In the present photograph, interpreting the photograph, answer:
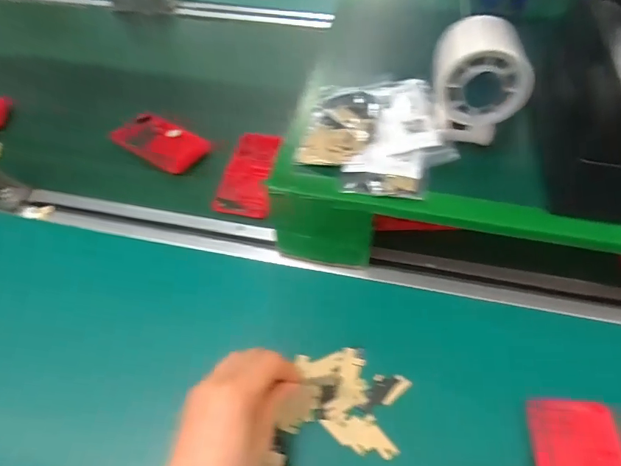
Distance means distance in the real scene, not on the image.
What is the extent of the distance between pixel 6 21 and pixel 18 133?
260 millimetres

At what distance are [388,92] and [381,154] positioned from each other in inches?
3.03

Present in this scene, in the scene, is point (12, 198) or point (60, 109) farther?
point (60, 109)

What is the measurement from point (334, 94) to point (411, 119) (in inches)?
3.36

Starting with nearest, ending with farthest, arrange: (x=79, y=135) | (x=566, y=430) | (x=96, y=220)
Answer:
(x=566, y=430)
(x=96, y=220)
(x=79, y=135)

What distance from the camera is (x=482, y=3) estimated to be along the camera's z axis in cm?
51.4

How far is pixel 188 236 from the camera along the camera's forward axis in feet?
1.54

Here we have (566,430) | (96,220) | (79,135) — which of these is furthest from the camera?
(79,135)

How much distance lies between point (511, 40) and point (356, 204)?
0.554ft

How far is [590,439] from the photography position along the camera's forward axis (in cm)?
32.2

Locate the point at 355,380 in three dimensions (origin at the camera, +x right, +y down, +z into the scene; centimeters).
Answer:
(3.8, 12.4, 36.4)

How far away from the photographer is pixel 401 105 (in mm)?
375

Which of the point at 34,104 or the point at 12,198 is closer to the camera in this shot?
the point at 12,198

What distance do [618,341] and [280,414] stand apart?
560 mm

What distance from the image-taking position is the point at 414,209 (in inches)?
13.28

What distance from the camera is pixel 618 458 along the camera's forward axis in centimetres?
31.2

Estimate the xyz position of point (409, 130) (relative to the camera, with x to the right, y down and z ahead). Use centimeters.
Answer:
(8.2, -8.5, 35.8)

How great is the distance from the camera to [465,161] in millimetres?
393

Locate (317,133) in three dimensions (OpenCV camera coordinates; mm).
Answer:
(7, -86, 374)

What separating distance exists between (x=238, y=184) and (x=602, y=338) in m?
0.58

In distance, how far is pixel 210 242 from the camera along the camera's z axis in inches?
18.41

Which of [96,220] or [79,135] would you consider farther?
[79,135]

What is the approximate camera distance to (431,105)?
14.42 inches
